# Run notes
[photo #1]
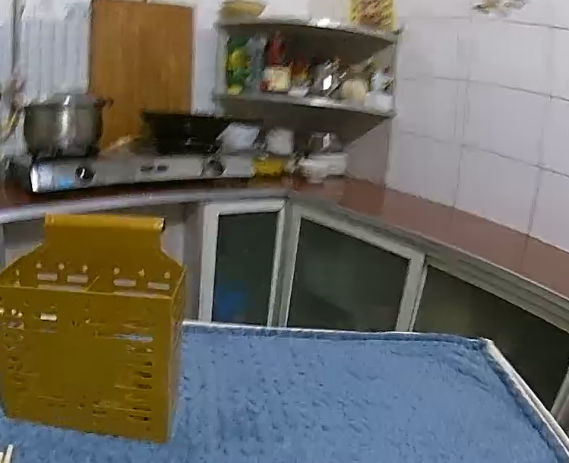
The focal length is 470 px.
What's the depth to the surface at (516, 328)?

1.01 metres

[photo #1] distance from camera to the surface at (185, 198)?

1.34 metres

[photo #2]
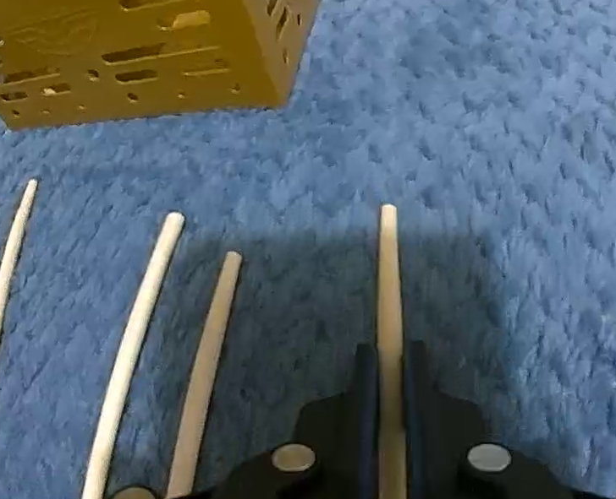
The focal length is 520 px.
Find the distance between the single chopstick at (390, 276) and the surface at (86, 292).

0.10 metres

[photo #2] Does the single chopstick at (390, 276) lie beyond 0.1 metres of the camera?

yes

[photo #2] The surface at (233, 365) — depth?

0.14 metres

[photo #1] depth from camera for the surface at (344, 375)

0.49 metres

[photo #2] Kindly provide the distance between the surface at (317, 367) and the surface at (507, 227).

0.06 metres

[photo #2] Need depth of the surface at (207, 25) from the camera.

0.15 metres

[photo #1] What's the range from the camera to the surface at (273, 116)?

2.08 metres

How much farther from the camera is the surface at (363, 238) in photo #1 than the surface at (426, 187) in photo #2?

1.17 metres

